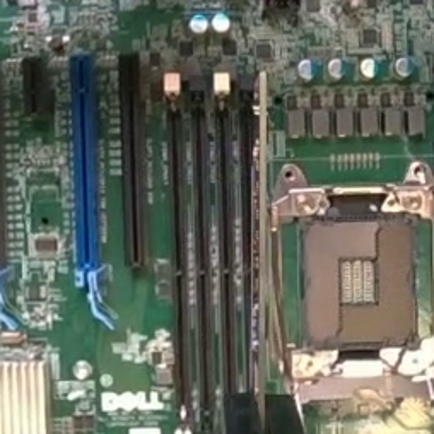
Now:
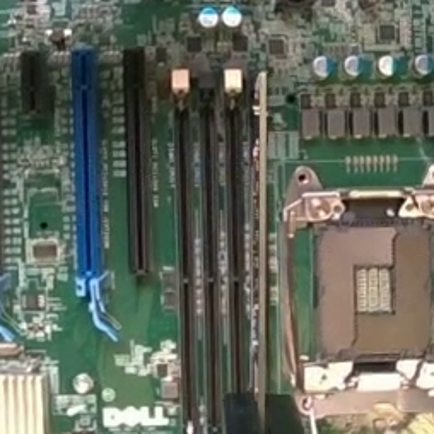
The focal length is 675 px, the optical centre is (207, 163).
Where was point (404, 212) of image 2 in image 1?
[386, 207]
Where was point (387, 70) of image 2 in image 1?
[368, 72]
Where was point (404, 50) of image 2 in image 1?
[385, 53]
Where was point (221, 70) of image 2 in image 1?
[211, 74]
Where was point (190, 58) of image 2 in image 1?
[182, 62]
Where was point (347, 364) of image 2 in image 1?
[333, 352]
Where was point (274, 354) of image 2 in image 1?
[263, 342]
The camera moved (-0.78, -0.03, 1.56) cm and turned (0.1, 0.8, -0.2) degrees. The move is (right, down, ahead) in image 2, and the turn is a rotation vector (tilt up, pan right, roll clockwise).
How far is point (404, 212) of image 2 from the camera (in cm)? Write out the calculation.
Same point in image 1: (386, 207)
Lens distortion: small
Corrected for the turn = (386, 207) rotated by (-0.1, -0.8, 0.2) degrees = (376, 209)
Disparity in x = 376 - 404 = -28 px
Pixels from centre = 376 - 207 = 169 px
Depth = (focal length * move right - pixels from centre * move ahead) / disparity = (675 * (-0.78) - 169 * 1.56) / (-28) = (-526.5 - 263.64) / (-28) = -790.14 / (-28) = 28.2 cm
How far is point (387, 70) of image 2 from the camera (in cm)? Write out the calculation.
Same point in image 1: (368, 72)
Lens distortion: small
Corrected for the turn = (368, 72) rotated by (-0.1, -0.8, 0.2) degrees = (358, 74)
Disparity in x = 358 - 387 = -29 px
Pixels from centre = 358 - 207 = 151 px
Depth = (focal length * move right - pixels from centre * move ahead) / disparity = (675 * (-0.78) - 151 * 1.56) / (-29) = (-526.5 - 235.56) / (-29) = -762.06 / (-29) = 26.3 cm
